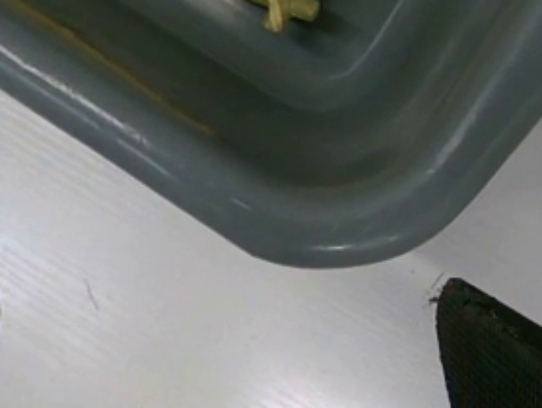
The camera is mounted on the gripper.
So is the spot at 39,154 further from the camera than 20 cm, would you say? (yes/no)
yes
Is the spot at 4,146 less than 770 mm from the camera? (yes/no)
yes
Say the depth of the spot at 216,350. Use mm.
364 mm
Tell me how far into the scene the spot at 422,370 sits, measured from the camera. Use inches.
14.0 in
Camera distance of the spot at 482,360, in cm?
12.0 cm
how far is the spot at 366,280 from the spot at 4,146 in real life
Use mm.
181 mm
